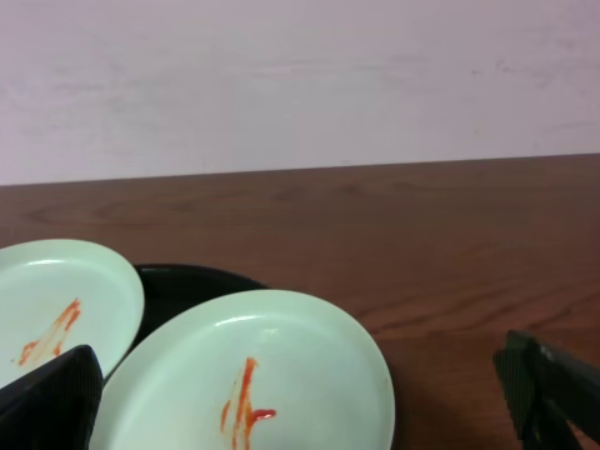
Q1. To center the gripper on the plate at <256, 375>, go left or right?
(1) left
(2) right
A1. 1

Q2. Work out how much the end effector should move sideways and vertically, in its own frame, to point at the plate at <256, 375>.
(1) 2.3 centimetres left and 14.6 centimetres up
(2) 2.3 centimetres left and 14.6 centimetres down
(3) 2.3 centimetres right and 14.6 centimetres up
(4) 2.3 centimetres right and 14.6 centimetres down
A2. 2

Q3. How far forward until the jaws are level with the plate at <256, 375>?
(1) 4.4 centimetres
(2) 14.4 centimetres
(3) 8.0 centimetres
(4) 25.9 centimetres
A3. 2

